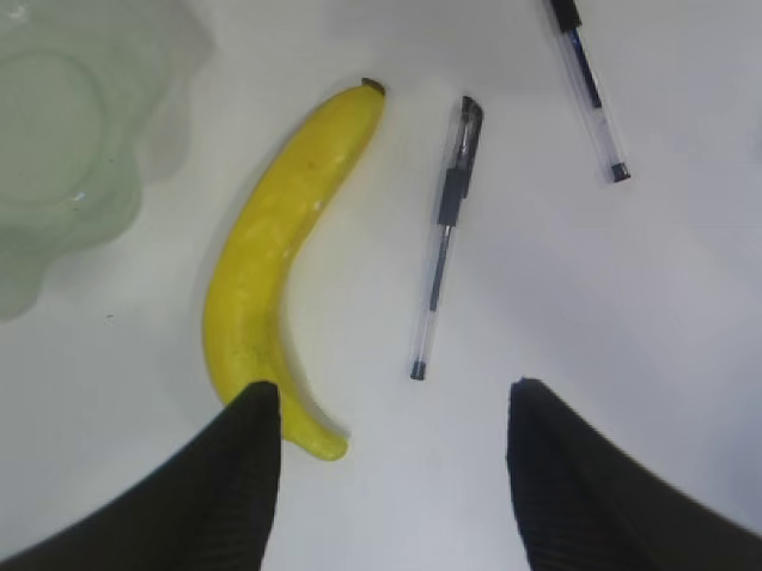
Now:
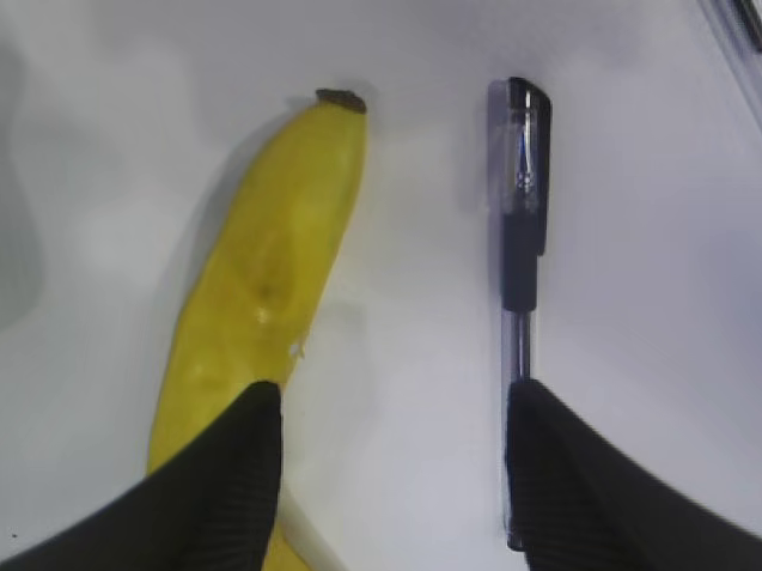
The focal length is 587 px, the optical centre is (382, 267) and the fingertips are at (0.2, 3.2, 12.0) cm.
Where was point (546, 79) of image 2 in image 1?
[483, 102]
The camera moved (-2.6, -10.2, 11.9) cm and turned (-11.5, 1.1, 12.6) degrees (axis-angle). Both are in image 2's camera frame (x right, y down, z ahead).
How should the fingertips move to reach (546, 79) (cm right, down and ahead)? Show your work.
In image 1: (483, 102)
Lens distortion: small
With the camera's turn undone = (483, 102) rotated by (11.5, -1.1, -12.6) degrees = (424, -52)
Parallax in y = -52 - 79 = -131 px
Pixels from centre = -52 - 267 = -319 px
Depth = (focal length × move down - pixels from centre × move ahead) / parallax = (587 × (-10.2) - (-319) × 11.9) / (-131) = (-5987.4 - (-3796.1)) / (-131) = -2191.3 / (-131) = 16.7 cm
Right of the camera = (x - centre x) × depth / focal length = (546 - 382) × 16.7 / 587 = 4.7 cm
Down from the camera = (y - centre y) × depth / focal length = (79 - 267) × 16.7 / 587 = -5.3 cm
From the fingertips = (right, down, depth) - fingertips = (4.7, -5.3, 16.7) - (0.2, 3.2, 12.0) = (4.5, -8.5, 4.7) cm
Between the fingers? no
